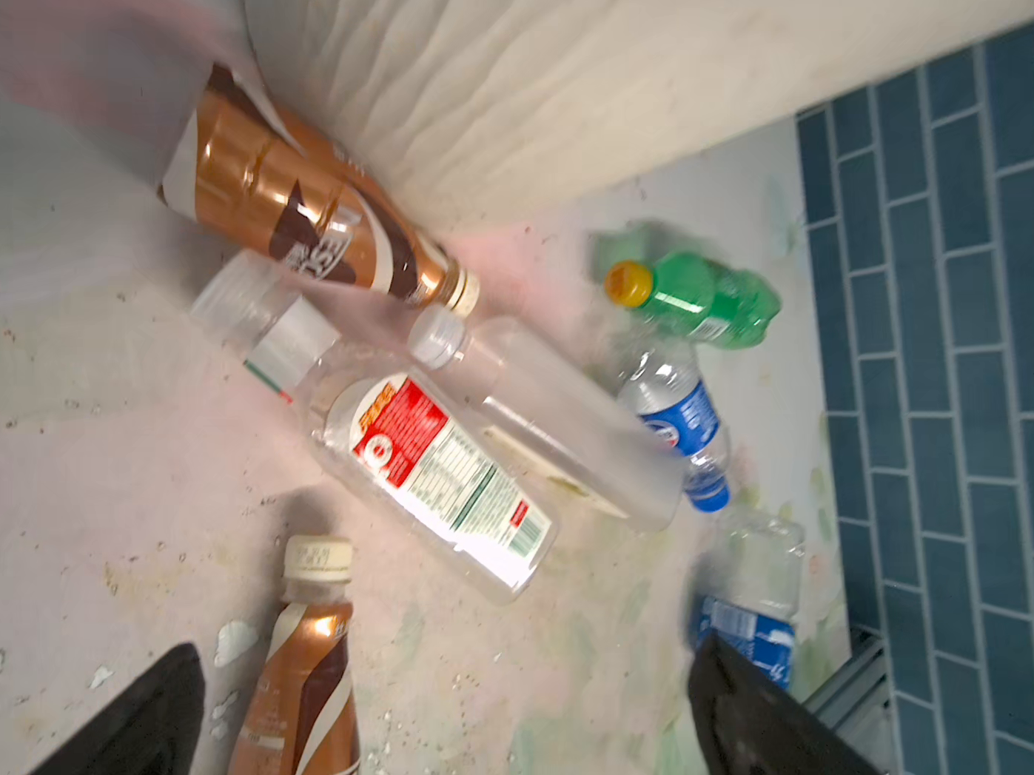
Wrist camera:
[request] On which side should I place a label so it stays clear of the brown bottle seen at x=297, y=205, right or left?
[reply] right
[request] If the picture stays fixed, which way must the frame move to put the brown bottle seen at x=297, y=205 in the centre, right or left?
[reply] left
